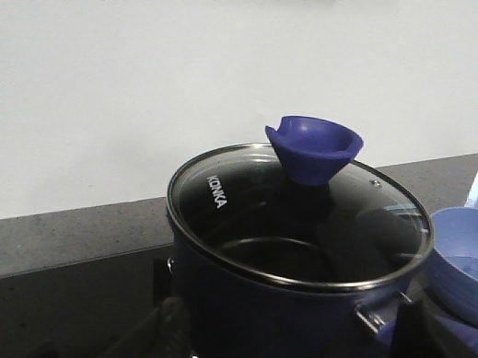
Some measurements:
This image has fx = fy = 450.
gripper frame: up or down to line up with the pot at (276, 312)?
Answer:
Down.
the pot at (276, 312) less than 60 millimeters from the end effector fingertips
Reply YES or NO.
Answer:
NO.
